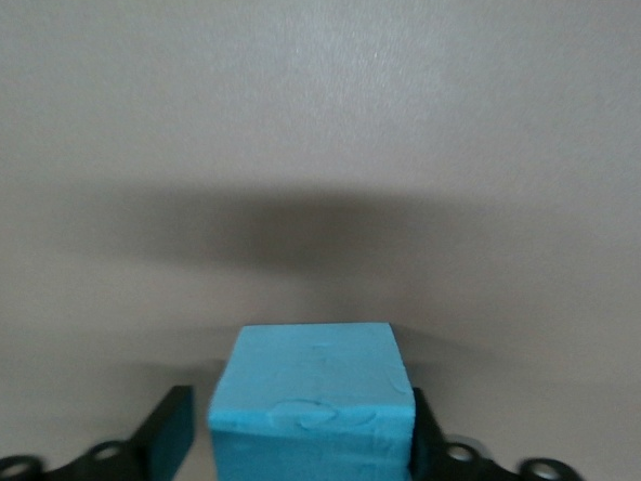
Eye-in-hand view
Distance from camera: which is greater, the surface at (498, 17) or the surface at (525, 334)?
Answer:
The surface at (525, 334).
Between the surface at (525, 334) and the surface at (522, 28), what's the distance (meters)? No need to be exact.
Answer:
0.12 m.
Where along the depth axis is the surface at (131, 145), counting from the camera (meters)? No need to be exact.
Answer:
0.16 m.
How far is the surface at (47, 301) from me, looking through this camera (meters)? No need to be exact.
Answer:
0.17 m.
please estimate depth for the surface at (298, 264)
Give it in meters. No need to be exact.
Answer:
0.17 m.
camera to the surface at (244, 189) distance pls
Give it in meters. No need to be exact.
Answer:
0.16 m.
